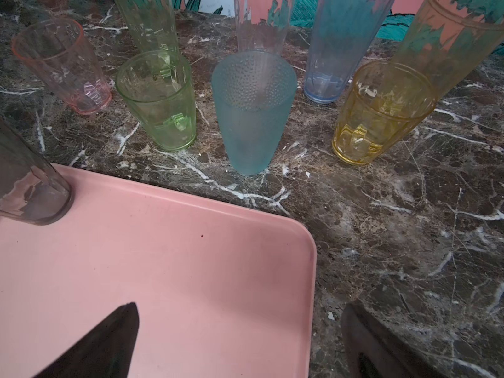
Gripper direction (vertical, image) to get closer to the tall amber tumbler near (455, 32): up.
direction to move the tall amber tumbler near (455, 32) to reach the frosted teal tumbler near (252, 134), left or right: left
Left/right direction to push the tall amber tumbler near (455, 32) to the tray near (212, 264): left.
